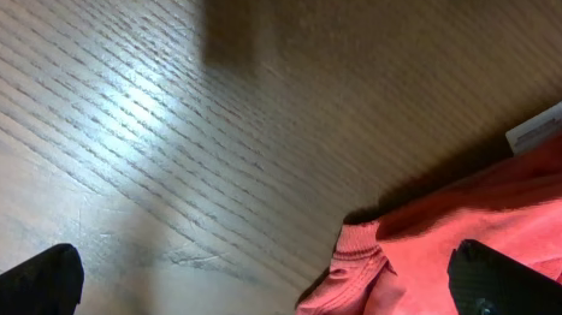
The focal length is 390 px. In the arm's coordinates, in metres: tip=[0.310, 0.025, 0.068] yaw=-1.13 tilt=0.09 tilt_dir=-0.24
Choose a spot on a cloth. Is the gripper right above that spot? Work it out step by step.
Cloth: pixel (554, 207)
Where the gripper would land: (254, 132)
Gap right in the image ≈ 0.119 m
Gap up in the image ≈ -0.020 m
Image right, in the arm's axes = (cos(yaw), sin(yaw)) = (cos(-1.13), sin(-1.13)) = (0.427, -0.904)
Image up, in the arm's axes = (-sin(yaw), cos(yaw)) = (0.904, 0.427)
Move = gap right × image right + gap up × image up = 0.119 × (0.427, -0.904) + (-0.020) × (0.904, 0.427) = (0.033, -0.116) m
Target = tip + move = (0.310, 0.025) + (0.033, -0.116) = (0.343, -0.091) m
Distance to move = √(0.033² + (-0.116)²) = 0.121 m
Lined up (within 0.02 m)? 0.121 ≥ 0.02, so no
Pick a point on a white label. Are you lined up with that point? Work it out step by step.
White label: pixel (526, 136)
Where the gripper would land: (254, 132)
Gap right in the image ≈ 0.122 m
Gap up in the image ≈ -0.002 m
Image right, in the arm's axes = (cos(yaw), sin(yaw)) = (cos(-1.13), sin(-1.13)) = (0.427, -0.904)
Image up, in the arm's axes = (-sin(yaw), cos(yaw)) = (0.904, 0.427)
Move = gap right × image right + gap up × image up = 0.122 × (0.427, -0.904) + (-0.002) × (0.904, 0.427) = (0.050, -0.111) m
Target = tip + move = (0.310, 0.025) + (0.050, -0.111) = (0.360, -0.086) m
Distance to move = √(0.050² + (-0.111)²) = 0.122 m
Lined up (within 0.02 m)? 0.122 ≥ 0.02, so no
